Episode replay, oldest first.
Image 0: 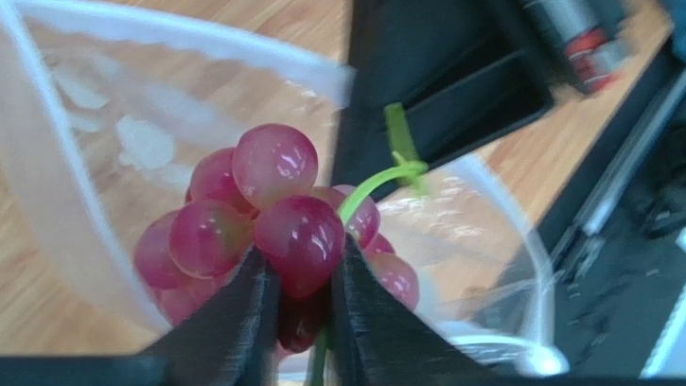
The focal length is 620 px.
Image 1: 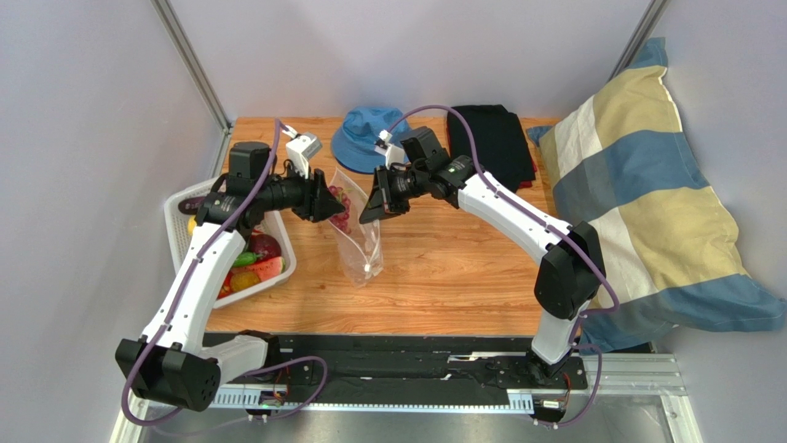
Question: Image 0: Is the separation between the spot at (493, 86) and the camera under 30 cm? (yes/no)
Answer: yes

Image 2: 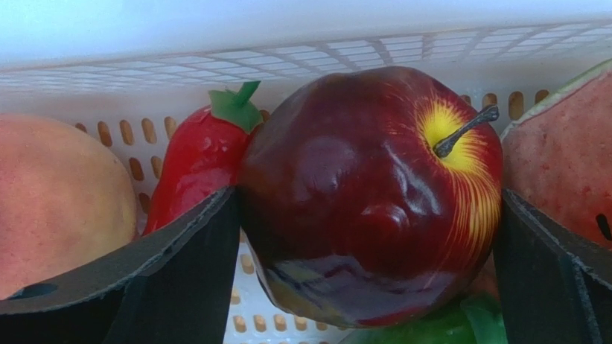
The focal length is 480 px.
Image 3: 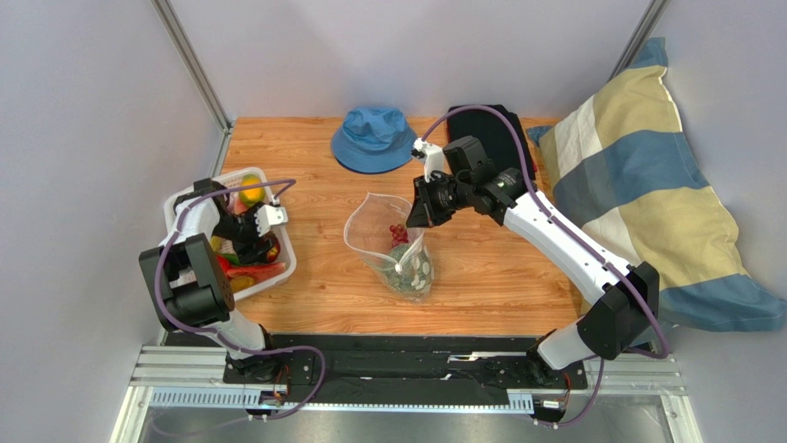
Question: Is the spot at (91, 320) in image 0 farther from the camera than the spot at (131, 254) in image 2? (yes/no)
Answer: yes

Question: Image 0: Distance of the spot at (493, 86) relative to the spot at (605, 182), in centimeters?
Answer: 42.7

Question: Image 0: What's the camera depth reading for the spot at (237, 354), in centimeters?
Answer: 7.7

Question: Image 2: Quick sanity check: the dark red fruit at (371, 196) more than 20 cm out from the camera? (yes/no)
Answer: no

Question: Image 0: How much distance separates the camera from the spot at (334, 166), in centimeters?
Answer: 20.8

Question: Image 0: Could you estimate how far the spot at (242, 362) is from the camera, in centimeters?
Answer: 7.3

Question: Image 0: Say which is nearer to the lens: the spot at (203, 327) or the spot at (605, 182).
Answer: spot at (203, 327)

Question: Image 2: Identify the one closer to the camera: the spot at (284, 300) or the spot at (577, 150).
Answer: spot at (577, 150)

